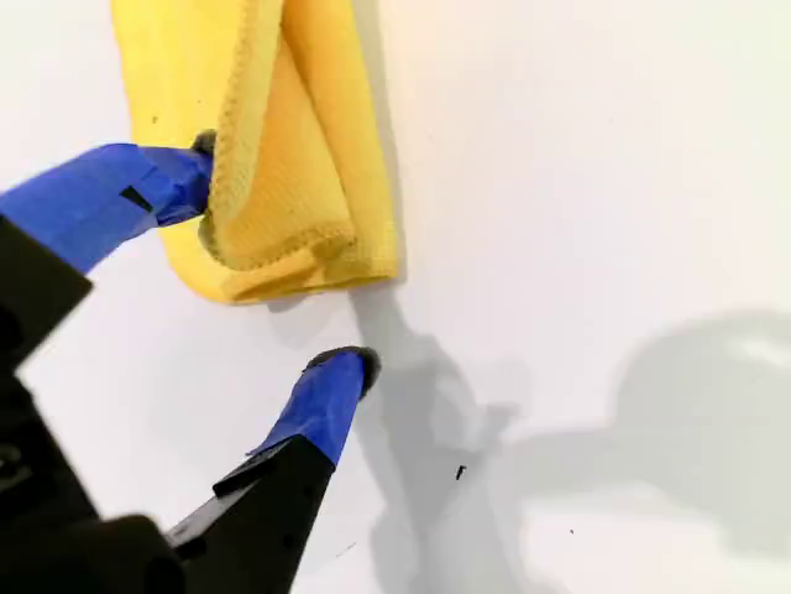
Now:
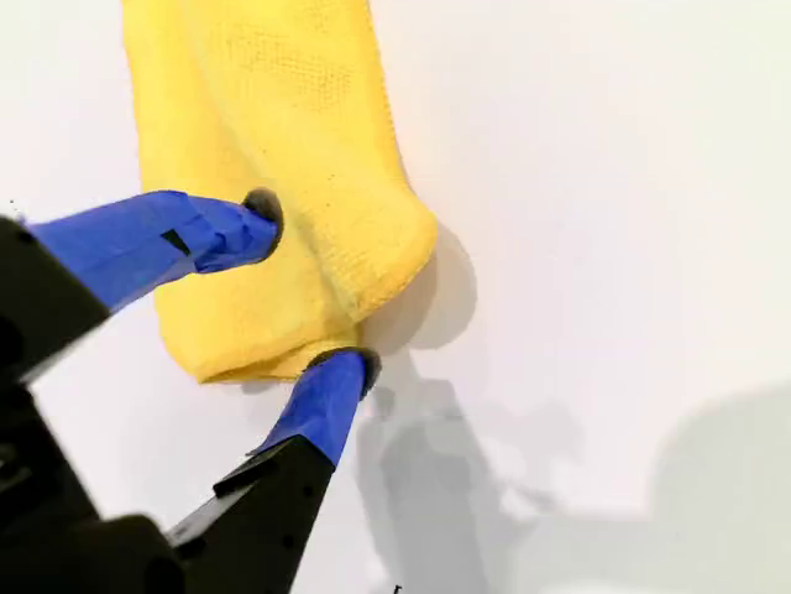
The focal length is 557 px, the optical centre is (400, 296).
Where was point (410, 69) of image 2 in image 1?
out of view
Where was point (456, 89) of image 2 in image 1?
out of view
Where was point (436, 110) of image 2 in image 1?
out of view
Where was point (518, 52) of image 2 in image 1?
out of view
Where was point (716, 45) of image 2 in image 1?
out of view
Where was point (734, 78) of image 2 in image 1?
out of view
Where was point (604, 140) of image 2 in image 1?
out of view
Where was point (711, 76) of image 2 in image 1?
out of view
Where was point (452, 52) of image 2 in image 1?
out of view
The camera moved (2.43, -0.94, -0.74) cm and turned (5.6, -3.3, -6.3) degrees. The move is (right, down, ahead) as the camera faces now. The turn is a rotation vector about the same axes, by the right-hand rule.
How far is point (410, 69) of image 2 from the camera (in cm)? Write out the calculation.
Match in image 1: out of view, so can't triangulate
Depth by eye ≈ 16.1 cm
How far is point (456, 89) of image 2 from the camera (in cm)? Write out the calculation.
Match in image 1: out of view, so can't triangulate
Depth by eye ≈ 15.5 cm
